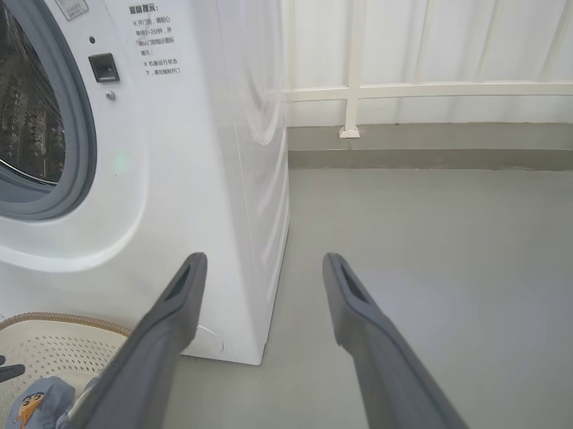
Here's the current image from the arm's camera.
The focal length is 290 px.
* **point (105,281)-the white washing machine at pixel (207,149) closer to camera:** white washing machine at pixel (207,149)
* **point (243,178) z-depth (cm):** 31.4
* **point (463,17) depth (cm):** 88.7
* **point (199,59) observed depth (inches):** 8.0
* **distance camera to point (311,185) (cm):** 97.4
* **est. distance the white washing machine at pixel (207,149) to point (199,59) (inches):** 2.7
